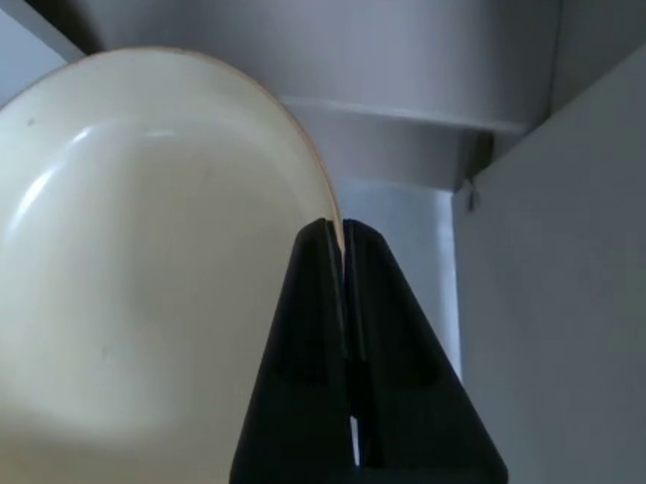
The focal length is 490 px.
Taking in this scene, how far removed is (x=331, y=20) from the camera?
1.403 feet

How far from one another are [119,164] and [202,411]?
93 millimetres

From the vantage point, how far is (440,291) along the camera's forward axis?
0.772m

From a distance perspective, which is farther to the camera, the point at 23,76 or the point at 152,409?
the point at 23,76

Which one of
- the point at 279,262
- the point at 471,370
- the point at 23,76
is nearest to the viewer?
the point at 279,262

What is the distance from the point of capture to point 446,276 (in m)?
0.778

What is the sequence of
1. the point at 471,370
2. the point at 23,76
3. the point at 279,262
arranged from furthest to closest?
the point at 471,370
the point at 23,76
the point at 279,262

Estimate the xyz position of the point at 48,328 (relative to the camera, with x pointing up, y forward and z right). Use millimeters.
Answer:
(-31, 167, -98)

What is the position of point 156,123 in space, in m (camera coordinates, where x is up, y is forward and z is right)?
(0.042, 0.171, -0.059)

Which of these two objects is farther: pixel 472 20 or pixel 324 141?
pixel 324 141

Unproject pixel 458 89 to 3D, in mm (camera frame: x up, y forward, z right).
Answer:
(127, 414, 112)

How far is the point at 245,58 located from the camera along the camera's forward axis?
429mm

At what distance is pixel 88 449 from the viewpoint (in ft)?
0.515

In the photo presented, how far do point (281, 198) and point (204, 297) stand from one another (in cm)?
4.3

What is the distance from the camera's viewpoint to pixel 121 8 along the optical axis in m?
0.436

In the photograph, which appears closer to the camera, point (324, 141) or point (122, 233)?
point (122, 233)

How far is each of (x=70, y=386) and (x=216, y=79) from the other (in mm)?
115

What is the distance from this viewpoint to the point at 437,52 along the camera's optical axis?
41.8 centimetres

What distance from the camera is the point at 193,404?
16.1cm

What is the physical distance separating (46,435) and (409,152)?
23.44 inches

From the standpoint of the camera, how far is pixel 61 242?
0.172 metres

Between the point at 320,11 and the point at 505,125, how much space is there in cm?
18.7

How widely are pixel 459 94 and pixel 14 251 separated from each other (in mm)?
355
